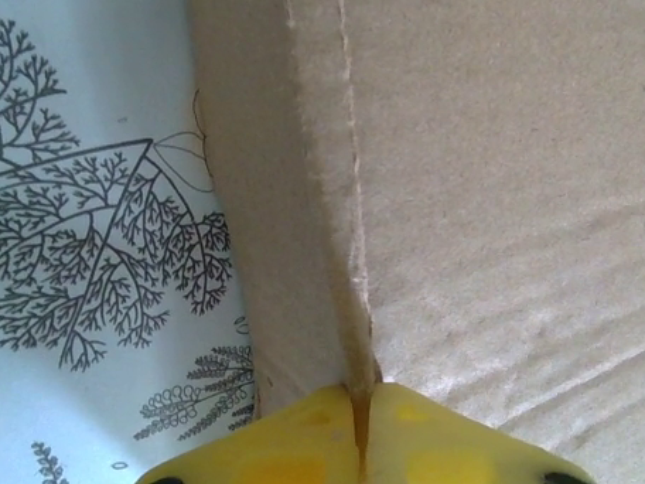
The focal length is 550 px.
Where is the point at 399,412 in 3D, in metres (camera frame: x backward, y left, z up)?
(-0.082, -0.011, -0.025)

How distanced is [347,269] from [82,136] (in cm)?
5.6

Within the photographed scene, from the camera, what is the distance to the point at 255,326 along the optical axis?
0.425 feet

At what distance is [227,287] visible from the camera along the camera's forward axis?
5.05 inches

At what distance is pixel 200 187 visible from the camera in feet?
0.39

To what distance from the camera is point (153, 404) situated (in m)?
0.12

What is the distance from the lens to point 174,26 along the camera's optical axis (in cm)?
10.9

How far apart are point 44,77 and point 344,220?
0.06 metres

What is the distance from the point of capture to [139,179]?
112 mm

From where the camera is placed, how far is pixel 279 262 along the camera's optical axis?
0.11 m

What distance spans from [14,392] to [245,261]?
0.165 feet

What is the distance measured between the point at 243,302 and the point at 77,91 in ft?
0.19

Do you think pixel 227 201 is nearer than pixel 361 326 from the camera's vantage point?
No

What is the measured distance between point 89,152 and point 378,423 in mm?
73

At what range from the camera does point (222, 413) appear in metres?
0.14

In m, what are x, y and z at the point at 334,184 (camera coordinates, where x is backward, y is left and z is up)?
(-0.100, -0.002, 0.010)

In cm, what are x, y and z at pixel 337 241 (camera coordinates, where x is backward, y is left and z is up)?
(-9.9, -0.3, 0.0)

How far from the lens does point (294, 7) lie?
88mm
